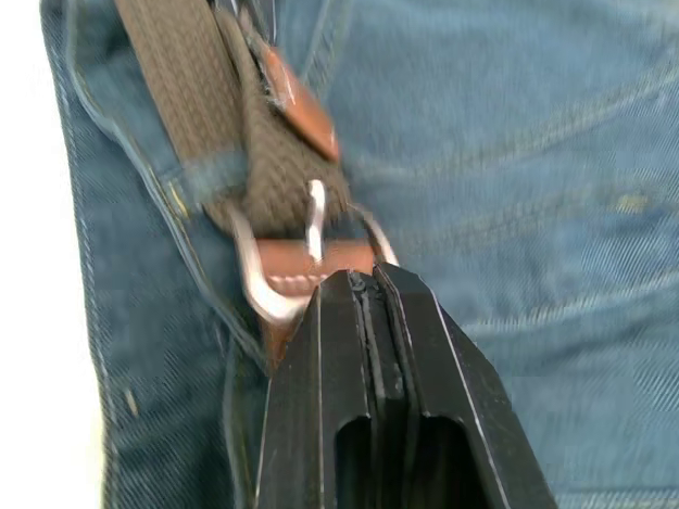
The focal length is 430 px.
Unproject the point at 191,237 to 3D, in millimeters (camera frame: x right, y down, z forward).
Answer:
(-40, -5, 114)

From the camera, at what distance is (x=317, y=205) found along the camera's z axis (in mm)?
105

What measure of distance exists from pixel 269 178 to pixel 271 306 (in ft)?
0.106

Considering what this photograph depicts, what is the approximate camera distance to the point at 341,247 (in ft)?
0.339

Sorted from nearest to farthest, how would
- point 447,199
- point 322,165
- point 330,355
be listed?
1. point 330,355
2. point 322,165
3. point 447,199

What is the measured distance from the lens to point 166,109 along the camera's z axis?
0.119 metres

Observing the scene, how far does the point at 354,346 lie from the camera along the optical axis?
0.063 m

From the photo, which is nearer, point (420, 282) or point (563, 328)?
point (420, 282)

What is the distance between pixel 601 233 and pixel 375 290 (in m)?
0.115

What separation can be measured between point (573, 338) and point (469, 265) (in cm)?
3.9

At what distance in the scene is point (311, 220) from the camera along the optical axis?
10.3cm

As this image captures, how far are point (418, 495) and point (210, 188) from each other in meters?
0.087

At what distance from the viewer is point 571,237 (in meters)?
0.149

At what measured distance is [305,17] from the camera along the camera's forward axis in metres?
0.168

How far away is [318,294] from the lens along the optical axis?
75 mm

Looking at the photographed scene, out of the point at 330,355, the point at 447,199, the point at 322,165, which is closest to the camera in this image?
the point at 330,355

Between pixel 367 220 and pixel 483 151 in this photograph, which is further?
pixel 483 151

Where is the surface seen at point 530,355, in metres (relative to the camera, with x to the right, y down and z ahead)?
(0.059, 0.031, 0.132)

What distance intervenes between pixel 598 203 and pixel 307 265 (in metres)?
0.122

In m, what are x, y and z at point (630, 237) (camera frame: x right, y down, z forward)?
(0.104, -0.006, 0.152)

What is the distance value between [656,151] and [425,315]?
0.165 m

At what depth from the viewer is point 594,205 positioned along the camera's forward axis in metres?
0.158

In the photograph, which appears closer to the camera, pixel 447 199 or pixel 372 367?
pixel 372 367
